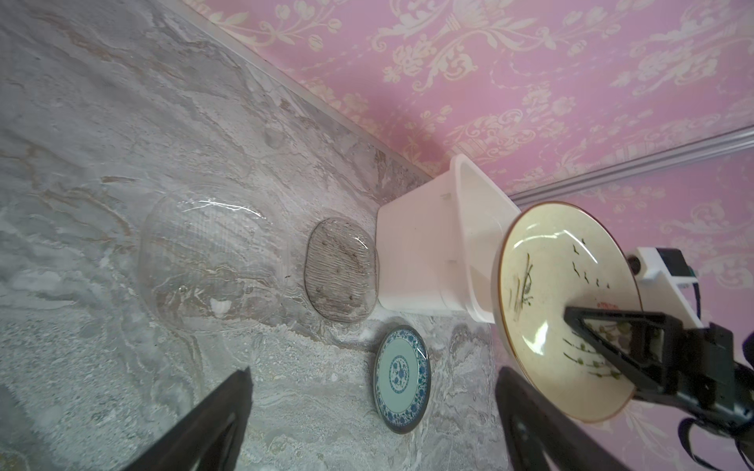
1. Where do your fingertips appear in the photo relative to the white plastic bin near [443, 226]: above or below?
Below
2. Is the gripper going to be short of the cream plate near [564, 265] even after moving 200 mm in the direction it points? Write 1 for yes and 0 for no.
0
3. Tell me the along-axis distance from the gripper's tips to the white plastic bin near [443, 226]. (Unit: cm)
27.6 cm
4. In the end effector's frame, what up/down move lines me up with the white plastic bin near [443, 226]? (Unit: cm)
Down: 7.5 cm
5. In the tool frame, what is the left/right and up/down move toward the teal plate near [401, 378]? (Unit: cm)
Right: 5.2 cm, then down: 33.1 cm
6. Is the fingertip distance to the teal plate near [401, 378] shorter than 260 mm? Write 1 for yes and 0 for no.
0
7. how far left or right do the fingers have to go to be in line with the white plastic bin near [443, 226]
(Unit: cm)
Right: 10.3 cm
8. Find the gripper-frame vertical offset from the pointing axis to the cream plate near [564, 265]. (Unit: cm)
Down: 6.5 cm
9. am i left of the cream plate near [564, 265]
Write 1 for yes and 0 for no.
1
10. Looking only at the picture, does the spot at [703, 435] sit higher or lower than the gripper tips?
Lower
